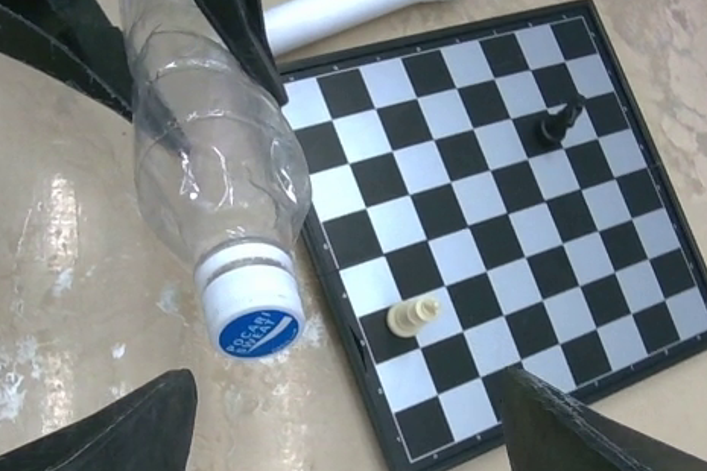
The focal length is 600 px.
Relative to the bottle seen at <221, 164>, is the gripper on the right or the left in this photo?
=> right
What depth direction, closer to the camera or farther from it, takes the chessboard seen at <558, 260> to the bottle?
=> closer
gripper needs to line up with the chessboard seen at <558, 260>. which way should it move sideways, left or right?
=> right
